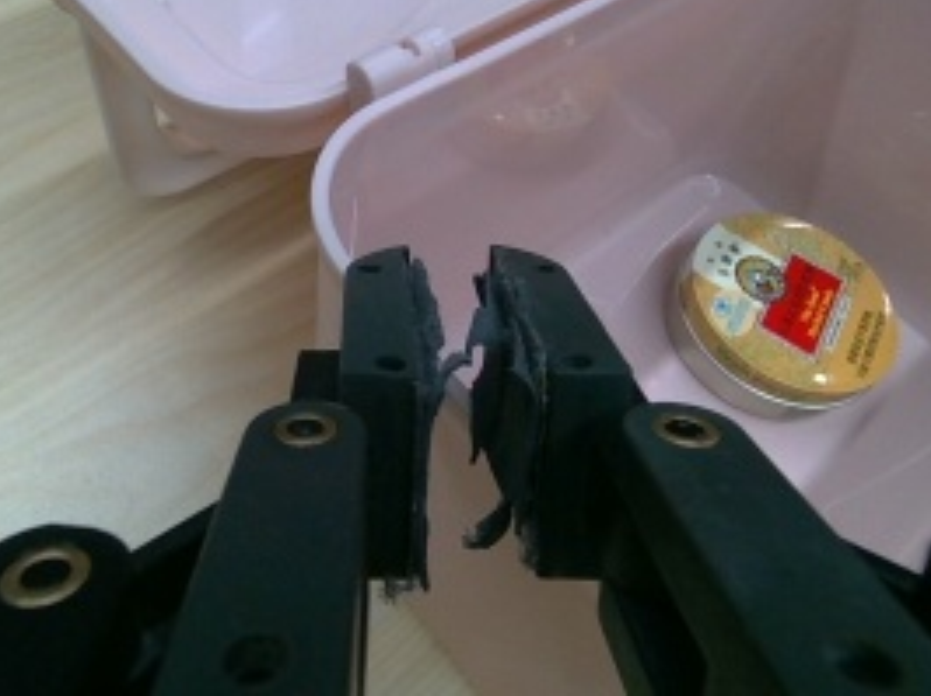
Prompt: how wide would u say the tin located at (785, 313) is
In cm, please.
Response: 6.9

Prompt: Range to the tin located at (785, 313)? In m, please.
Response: 0.244

